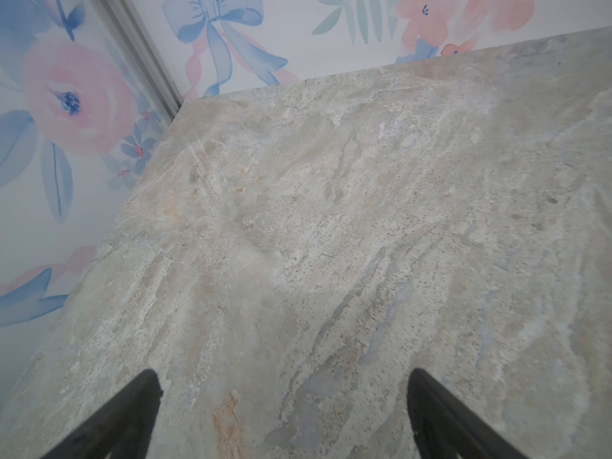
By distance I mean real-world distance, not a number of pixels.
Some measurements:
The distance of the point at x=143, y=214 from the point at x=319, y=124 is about two hundred twenty-seven millimetres.
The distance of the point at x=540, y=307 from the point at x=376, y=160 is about one hundred fifty-nine millimetres.
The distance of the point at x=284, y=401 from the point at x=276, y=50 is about three hundred ninety-six millimetres.
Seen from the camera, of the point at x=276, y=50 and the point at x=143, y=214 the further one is the point at x=276, y=50.
